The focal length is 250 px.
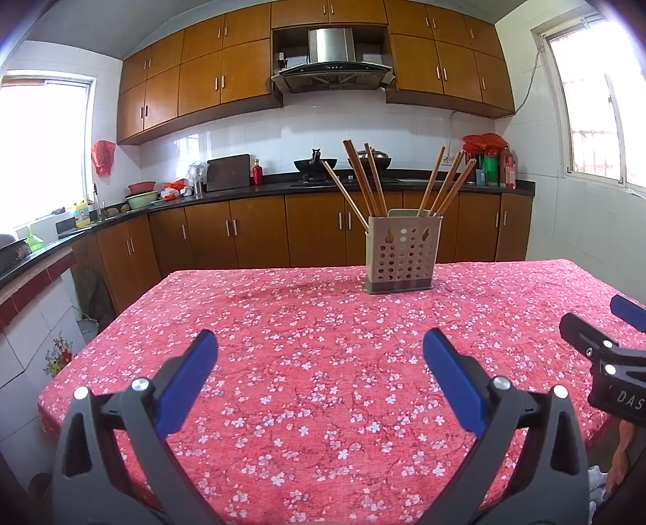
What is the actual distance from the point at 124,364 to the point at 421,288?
1.708ft

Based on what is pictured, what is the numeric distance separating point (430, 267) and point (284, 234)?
1.274 meters

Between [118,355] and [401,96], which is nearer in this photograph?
[118,355]

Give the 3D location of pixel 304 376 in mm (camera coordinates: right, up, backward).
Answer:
(-20, -129, -261)

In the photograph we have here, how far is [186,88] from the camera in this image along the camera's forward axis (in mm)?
1415

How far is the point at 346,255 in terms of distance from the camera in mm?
1645

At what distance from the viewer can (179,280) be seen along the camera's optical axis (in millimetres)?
524

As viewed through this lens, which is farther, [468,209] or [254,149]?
[254,149]

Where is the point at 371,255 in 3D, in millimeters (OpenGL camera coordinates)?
(86, 14, -425)

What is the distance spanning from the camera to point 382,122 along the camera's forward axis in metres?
1.823

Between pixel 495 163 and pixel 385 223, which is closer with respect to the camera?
pixel 385 223

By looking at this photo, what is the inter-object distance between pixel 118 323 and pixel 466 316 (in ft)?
2.019

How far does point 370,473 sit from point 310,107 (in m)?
2.240

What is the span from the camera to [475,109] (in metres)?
1.558

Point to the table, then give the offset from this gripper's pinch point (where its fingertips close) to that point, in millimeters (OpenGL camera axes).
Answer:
(307,364), offset (-17, -86, -151)

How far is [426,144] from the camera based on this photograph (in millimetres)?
1856

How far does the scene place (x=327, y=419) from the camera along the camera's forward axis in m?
0.204

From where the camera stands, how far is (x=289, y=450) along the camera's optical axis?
17.1cm
